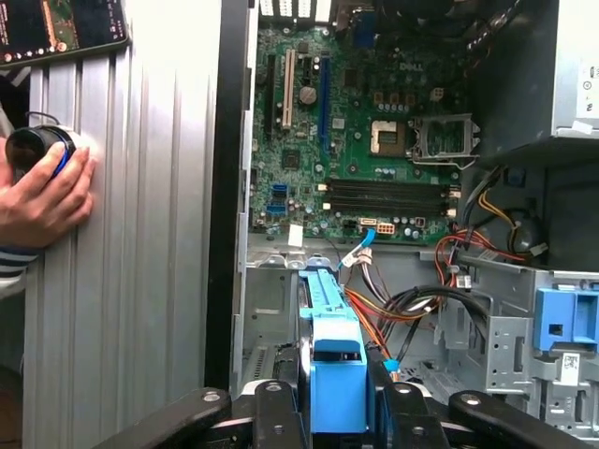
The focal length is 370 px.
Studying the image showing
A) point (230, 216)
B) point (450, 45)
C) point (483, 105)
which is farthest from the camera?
point (450, 45)

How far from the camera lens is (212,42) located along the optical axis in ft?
1.439

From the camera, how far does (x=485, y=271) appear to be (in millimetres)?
362

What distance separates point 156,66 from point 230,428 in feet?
1.466

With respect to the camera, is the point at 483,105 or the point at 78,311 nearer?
the point at 483,105

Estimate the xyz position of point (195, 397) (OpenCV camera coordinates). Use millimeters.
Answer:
(-29, 47, 103)

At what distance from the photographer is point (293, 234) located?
1.237ft

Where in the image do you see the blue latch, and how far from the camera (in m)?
(566, 319), 0.276 m

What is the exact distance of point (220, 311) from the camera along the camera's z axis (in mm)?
271

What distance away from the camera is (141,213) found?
44.3 cm

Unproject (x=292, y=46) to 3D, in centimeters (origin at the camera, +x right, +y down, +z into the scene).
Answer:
(-0.8, -21.0, 42.3)

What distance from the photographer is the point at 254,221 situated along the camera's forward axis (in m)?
0.425

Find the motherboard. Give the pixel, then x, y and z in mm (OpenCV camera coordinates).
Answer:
(365, 131), at (76, -112, 426)

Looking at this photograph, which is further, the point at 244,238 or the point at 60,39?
the point at 60,39

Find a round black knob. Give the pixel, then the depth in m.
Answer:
[28, 149], 0.393 m

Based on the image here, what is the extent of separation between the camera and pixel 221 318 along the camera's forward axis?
0.271 metres

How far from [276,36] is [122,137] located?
0.218 meters

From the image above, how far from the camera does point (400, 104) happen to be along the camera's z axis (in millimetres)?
424

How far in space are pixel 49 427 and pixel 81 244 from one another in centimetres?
22.5

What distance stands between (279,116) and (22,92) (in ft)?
1.071
